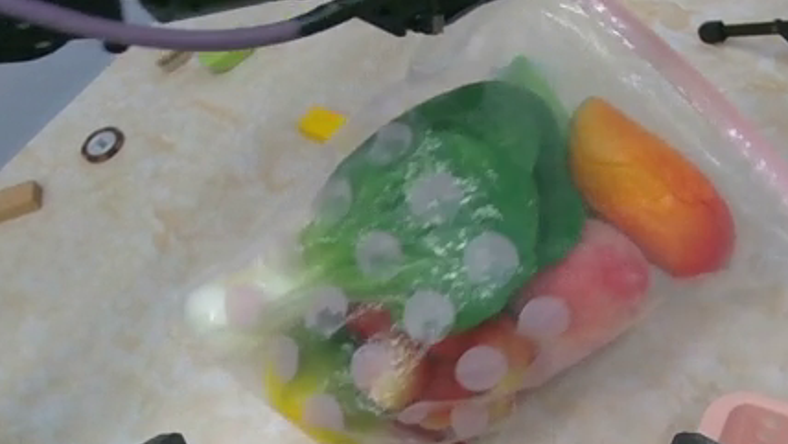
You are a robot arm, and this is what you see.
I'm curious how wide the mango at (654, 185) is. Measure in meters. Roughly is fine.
0.05
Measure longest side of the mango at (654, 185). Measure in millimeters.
109
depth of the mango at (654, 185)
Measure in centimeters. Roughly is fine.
40
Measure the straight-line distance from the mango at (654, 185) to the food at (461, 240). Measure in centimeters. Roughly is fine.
10
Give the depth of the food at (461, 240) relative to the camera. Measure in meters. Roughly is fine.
0.38
